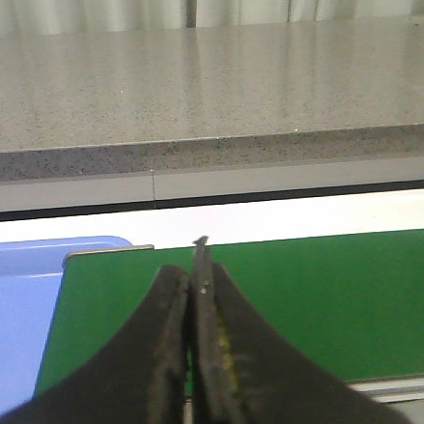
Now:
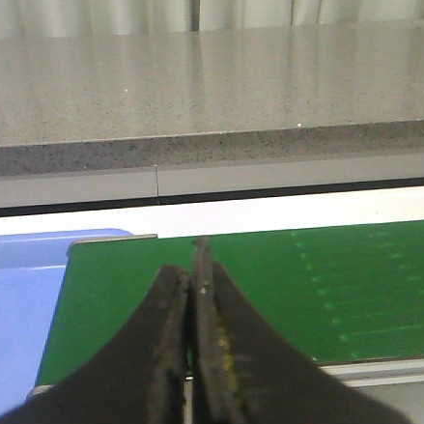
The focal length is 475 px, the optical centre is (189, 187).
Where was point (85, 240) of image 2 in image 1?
[81, 251]
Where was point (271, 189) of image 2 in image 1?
[268, 193]
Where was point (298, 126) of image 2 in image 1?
[295, 130]
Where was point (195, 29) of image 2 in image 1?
[192, 26]
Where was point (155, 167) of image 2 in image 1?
[152, 172]
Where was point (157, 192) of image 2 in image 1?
[154, 196]
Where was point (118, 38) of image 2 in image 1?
[113, 35]
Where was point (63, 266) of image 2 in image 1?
[59, 273]
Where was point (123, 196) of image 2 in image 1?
[119, 201]
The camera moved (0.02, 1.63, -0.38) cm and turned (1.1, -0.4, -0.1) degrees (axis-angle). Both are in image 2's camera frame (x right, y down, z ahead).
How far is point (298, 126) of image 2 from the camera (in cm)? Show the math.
Same point in image 1: (295, 130)
Lens distortion: small
With the camera's turn undone = (295, 130) rotated by (-1.1, 0.4, 0.1) degrees = (298, 139)
Parallax in y = 139 - 126 = 13 px
Pixels from centre = 139 - 187 = -48 px
Depth = (focal length * move down - pixels from centre * move ahead) / parallax = (475 * 1.63 - (-48) * (-0.38)) / 13 = (774.25 - 18.24) / 13 = 756.01 / 13 = 58.2 cm
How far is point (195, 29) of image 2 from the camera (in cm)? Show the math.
Same point in image 1: (192, 26)
Lens distortion: small
With the camera's turn undone = (192, 26) rotated by (-1.1, 0.4, 0.1) degrees = (196, 36)
Parallax in y = 36 - 29 = 7 px, too small to triangulate
Estimated depth ≈ 113.0 cm
